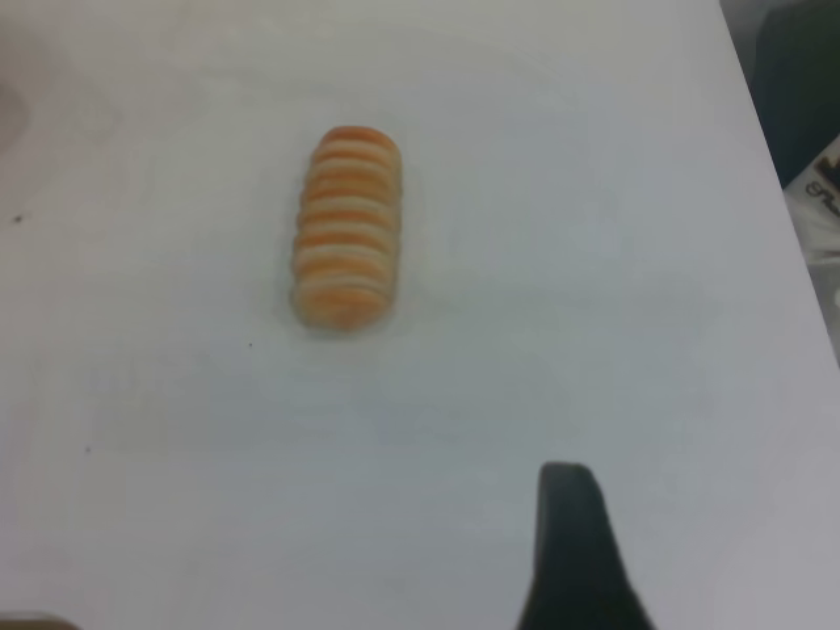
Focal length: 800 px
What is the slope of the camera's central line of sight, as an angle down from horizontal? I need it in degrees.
Approx. 58°
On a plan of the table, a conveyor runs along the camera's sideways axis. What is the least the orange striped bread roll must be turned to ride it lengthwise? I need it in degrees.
Approx. 89°
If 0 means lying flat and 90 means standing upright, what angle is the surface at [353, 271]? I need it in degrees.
Approx. 8°
